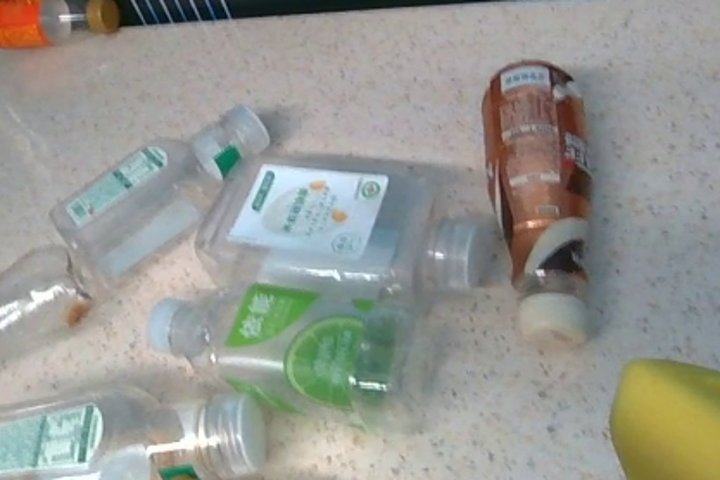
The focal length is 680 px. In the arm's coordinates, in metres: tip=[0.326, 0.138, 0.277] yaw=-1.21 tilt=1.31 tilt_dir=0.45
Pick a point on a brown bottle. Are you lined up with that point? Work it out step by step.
Brown bottle: at (539, 180)
Spot straight below the gripper: below the picture
Offset right in the picture ≈ 0.082 m
Offset up in the picture ≈ 0.212 m
Picture right, in the arm's axes = (cos(yaw), sin(yaw)) = (cos(-1.21), sin(-1.21)) = (0.353, -0.936)
Picture up, in the arm's axes = (-sin(yaw), cos(yaw)) = (0.936, 0.353)
Move = offset right · picture right + offset up · picture up = 0.082 · (0.353, -0.936) + 0.212 · (0.936, 0.353) = (0.227, -0.002) m
New position = tip + move = (0.326, 0.138) + (0.227, -0.002) = (0.553, 0.136) m
Length of the move = √(0.227² + (-0.002)²) = 0.227 m
Lined up (within 0.02 m)? 0.227 ≥ 0.02, so no
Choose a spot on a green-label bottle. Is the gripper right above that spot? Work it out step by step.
Green-label bottle: at (304, 354)
Spot straight below the gripper: below the picture
Offset right in the picture ≈ -0.054 m
Offset up in the picture ≈ 0.134 m
Picture right, in the arm's axes = (cos(yaw), sin(yaw)) = (cos(-1.21), sin(-1.21)) = (0.353, -0.936)
Picture up, in the arm's axes = (-sin(yaw), cos(yaw)) = (0.936, 0.353)
Move = offset right · picture right + offset up · picture up = -0.054 · (0.353, -0.936) + 0.134 · (0.936, 0.353) = (0.106, 0.098) m
New position = tip + move = (0.326, 0.138) + (0.106, 0.098) = (0.432, 0.236) m
Length of the move = √(0.106² + 0.098²) = 0.144 m
Lined up (within 0.02 m)? 0.144 ≥ 0.02, so no
